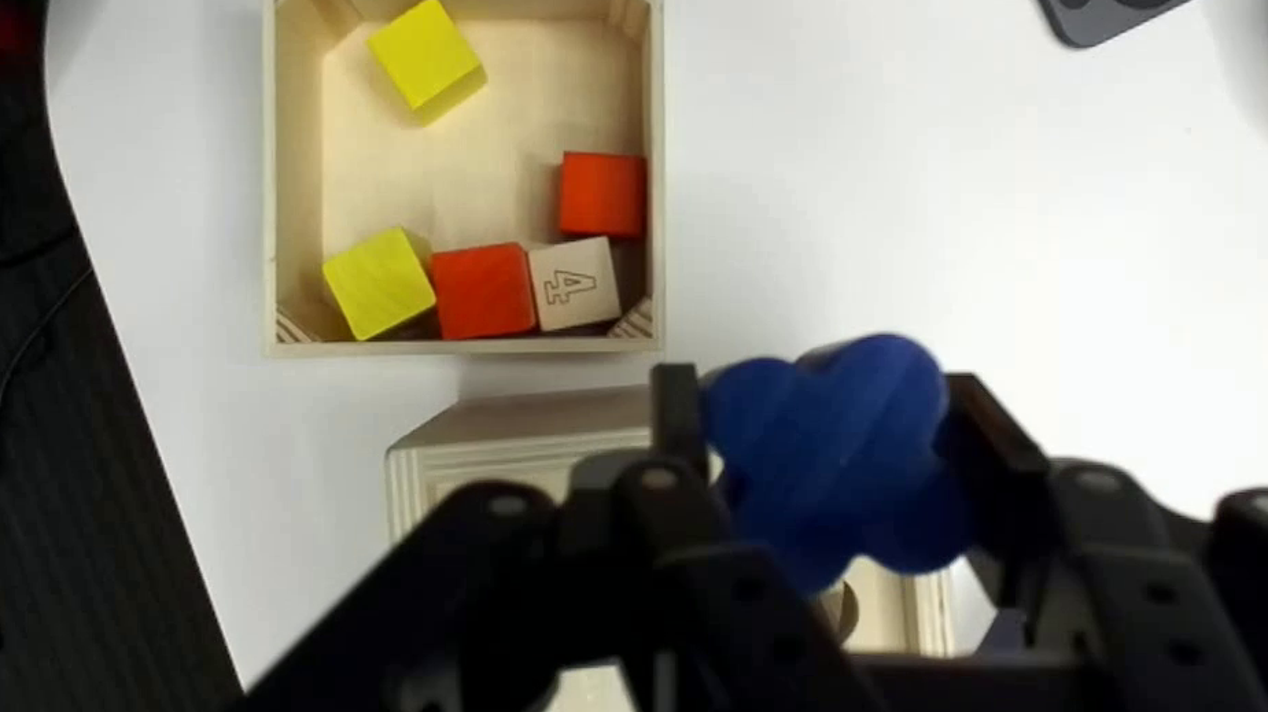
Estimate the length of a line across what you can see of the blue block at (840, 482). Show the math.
Actual size ≈ 3.0 cm
Endpoints: (814, 353), (856, 558)
Apparent size = √((856 - 814)² + (558 - 353)²) = 209 px
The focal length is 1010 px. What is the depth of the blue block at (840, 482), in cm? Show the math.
Depth = focal length · actual size / apparent size = 1010 · 3.0 / 209 = 14.5 cm
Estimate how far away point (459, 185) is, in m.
0.386
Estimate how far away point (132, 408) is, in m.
1.141
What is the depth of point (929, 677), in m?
0.094
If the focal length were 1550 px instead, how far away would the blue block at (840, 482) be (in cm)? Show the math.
Depth = focal length · actual size / apparent size = 1550 · 3.0 / 209 = 22.2 cm
